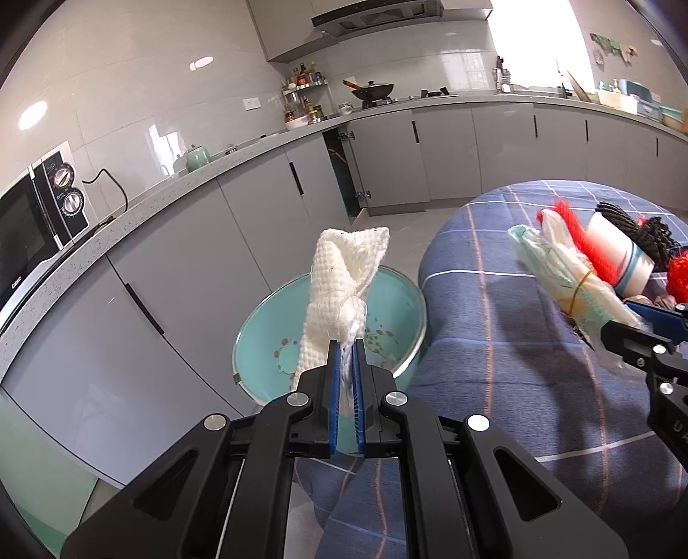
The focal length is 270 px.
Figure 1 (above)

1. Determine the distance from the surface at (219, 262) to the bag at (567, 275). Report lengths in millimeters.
752 millimeters
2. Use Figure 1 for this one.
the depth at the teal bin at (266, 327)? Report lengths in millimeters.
350 millimeters
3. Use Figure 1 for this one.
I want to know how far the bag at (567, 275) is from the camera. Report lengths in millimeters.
121 millimeters
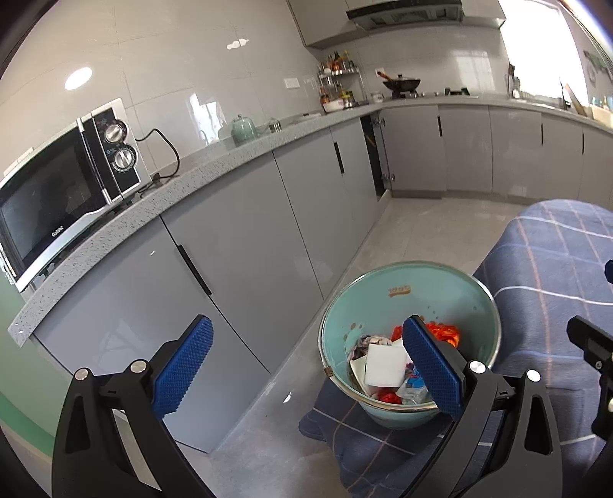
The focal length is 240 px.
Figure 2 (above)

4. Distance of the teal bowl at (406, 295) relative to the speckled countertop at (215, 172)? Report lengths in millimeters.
471 millimeters
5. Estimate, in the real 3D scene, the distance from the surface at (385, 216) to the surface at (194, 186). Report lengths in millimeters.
1419 millimeters
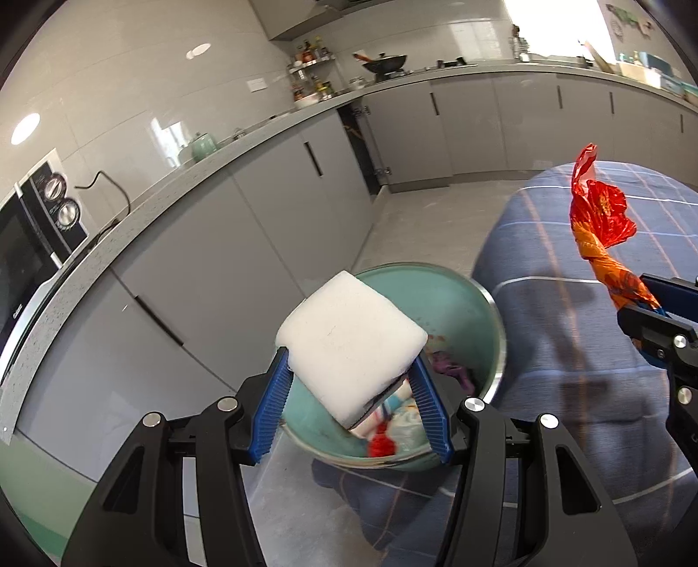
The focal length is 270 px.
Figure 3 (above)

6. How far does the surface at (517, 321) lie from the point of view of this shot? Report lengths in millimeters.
179 millimeters
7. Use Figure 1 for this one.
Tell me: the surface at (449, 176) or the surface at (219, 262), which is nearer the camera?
the surface at (219, 262)
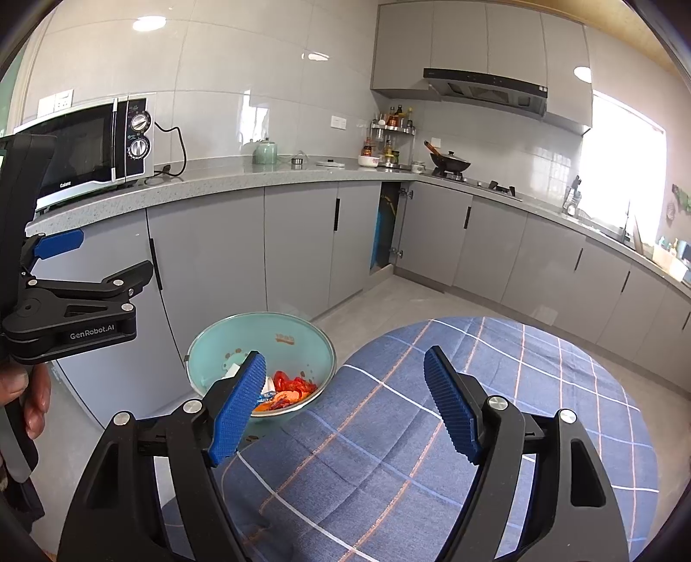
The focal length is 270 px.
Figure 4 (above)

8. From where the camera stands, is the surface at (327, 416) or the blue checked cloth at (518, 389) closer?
the surface at (327, 416)
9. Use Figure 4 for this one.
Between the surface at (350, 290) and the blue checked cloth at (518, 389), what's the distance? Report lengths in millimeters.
1250 millimeters
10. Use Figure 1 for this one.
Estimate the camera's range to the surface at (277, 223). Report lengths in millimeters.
934 millimeters
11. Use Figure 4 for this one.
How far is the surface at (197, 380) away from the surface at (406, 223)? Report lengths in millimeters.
1744 millimeters
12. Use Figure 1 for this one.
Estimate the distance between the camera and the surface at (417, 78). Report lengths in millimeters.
1597 millimeters
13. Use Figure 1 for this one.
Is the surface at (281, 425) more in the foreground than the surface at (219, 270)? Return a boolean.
true
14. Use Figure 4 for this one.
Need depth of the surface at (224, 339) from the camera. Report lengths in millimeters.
428 millimeters
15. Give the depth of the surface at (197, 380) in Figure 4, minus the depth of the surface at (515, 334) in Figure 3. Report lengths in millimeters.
154 millimeters
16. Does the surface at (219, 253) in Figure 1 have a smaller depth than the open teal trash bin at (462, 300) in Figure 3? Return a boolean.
false
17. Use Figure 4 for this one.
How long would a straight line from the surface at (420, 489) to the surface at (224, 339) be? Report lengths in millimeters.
380 millimeters
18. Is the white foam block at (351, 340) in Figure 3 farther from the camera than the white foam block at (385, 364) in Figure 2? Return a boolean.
false
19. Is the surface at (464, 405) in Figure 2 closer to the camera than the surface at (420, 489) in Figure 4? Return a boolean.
true
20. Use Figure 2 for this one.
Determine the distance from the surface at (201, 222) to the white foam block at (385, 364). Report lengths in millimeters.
470 millimeters
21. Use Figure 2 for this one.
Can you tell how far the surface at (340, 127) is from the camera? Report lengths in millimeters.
989 millimeters
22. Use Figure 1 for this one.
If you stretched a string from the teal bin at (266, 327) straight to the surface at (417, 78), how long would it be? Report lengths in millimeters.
2212 millimeters
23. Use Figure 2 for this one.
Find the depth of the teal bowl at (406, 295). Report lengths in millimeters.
352 millimeters
